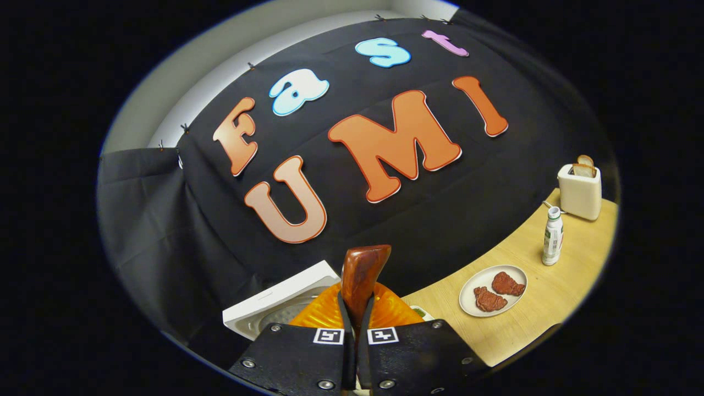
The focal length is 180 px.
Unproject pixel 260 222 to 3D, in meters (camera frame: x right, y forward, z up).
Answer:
(-0.402, 0.670, -0.098)

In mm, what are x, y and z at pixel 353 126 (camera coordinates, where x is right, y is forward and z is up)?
(-1, 486, 264)

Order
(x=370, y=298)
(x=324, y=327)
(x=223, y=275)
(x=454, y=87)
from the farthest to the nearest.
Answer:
(x=223, y=275), (x=454, y=87), (x=370, y=298), (x=324, y=327)

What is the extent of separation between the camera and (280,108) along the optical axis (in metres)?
0.510

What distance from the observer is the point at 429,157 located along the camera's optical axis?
0.472 meters

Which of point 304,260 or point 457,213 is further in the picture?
point 304,260

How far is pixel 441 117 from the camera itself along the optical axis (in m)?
0.440

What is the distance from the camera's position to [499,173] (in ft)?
1.469

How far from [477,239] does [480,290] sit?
0.236 m

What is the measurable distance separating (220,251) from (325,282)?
74.0 cm

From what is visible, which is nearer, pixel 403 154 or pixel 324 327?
pixel 324 327

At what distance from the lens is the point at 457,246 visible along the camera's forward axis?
0.532 meters

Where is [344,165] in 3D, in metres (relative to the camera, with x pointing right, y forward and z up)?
(-0.030, 0.536, 0.131)

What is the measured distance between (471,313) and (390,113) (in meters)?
0.701

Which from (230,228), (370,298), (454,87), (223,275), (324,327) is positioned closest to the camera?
(324,327)

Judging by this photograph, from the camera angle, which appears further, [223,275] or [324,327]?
[223,275]

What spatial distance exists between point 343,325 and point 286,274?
0.782 m

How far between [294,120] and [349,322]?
628mm

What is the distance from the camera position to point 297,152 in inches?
21.55

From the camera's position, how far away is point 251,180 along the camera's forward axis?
0.602 m

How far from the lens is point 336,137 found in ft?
1.651

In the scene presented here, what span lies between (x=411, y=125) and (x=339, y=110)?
0.238 metres

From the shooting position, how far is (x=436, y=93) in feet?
1.382
